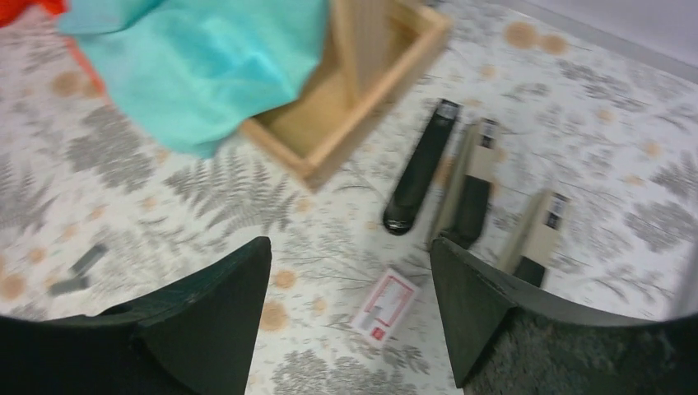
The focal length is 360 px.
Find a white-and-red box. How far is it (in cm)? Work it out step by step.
Position in the image: (386, 304)
Edges: (364, 336), (406, 278)
Size in pixels = √((406 - 364)² + (336 - 278)²) = 72 px
True size ≈ 6.9 cm
Depth = focal length × true size / size in pixels = 360 × 6.9 / 72 = 34.5 cm
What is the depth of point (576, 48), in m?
0.42
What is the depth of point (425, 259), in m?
0.37
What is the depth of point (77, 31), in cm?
42.3
